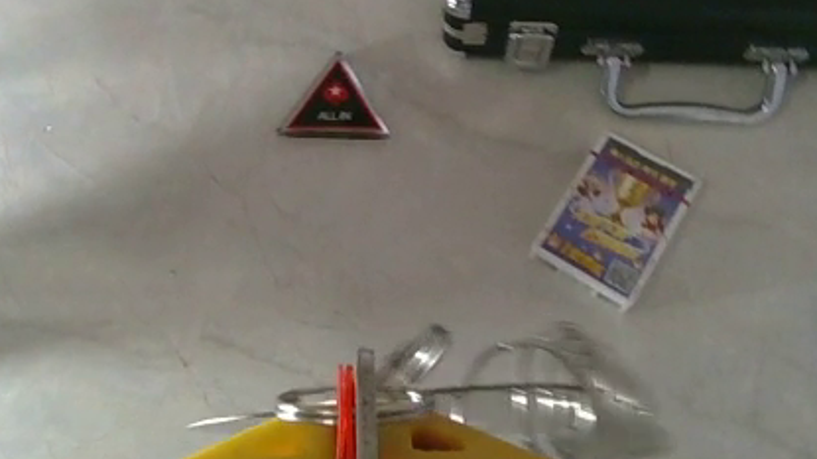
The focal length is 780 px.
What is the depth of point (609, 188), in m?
0.438
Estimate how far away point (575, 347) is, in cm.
41.8
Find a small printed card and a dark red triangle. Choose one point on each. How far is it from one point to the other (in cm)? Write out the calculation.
Small printed card: pixel (615, 217), depth ≈ 43.0 cm
Dark red triangle: pixel (333, 103), depth ≈ 48.9 cm
Difference in the image plane ≈ 17.2 cm
Depth difference = 48.9 - 43.0 = 5.9 cm
Total distance = sqrt(difference in the image plane^2 + depth difference^2) = sqrt(17.2^2 + 5.9^2) = 18.2 cm
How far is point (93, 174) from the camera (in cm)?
48.6
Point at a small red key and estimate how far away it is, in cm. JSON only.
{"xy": [347, 432], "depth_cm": 7.9}
